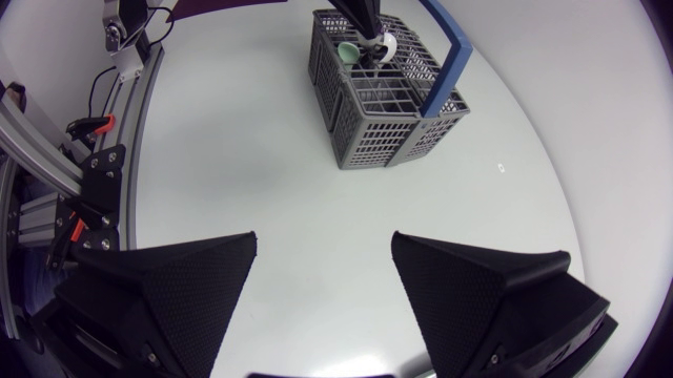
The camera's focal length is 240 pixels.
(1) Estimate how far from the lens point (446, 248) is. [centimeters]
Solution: 6.5
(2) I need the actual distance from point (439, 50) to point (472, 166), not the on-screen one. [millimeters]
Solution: 350
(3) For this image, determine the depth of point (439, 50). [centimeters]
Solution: 51.4
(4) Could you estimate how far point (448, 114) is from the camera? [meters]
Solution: 0.234
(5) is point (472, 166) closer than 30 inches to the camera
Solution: yep
